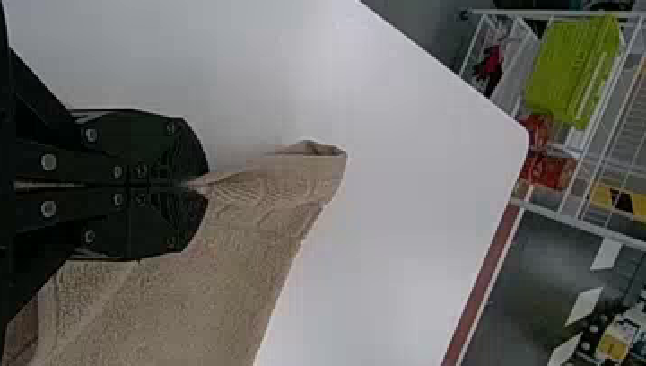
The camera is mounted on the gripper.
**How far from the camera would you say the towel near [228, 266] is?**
239 millimeters

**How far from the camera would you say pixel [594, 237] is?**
4928 millimeters

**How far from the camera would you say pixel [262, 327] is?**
268 millimeters

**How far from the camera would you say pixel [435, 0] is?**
1505 millimeters

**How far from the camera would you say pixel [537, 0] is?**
1883 millimeters

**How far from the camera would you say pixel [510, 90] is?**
1744 millimeters

